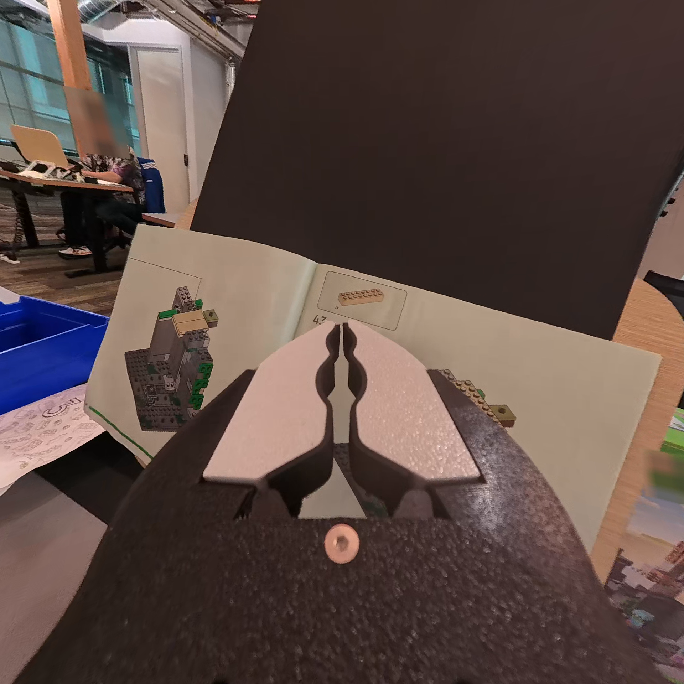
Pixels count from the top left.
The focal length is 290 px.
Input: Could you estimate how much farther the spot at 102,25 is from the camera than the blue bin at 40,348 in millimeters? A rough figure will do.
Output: Approximately 3371mm.
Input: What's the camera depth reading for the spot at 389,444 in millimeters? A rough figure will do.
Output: Approximately 71mm.
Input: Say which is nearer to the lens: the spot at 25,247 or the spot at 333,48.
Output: The spot at 333,48.
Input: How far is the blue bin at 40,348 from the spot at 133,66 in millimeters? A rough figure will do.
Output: Approximately 5928mm.
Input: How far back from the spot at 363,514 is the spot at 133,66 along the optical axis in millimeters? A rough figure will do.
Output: Approximately 3896mm.
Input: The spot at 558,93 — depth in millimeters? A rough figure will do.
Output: Approximately 160mm.
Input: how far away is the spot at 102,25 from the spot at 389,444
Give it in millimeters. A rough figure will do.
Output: Approximately 6443mm.
